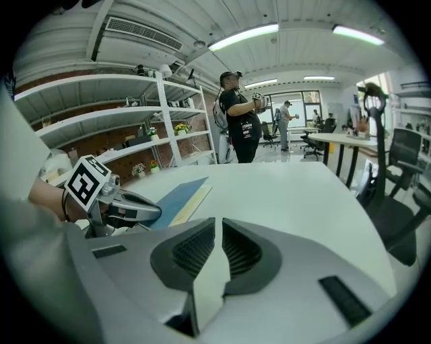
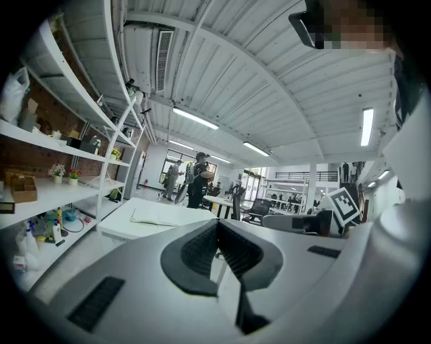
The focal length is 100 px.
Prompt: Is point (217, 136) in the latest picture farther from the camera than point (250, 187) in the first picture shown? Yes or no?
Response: Yes.

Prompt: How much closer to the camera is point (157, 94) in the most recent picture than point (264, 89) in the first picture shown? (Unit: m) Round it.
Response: 1.9

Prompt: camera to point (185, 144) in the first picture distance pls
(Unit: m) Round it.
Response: 2.3

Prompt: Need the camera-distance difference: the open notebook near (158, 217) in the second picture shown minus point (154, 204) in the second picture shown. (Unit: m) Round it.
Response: -0.2

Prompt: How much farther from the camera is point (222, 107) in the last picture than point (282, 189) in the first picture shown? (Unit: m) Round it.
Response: 2.0

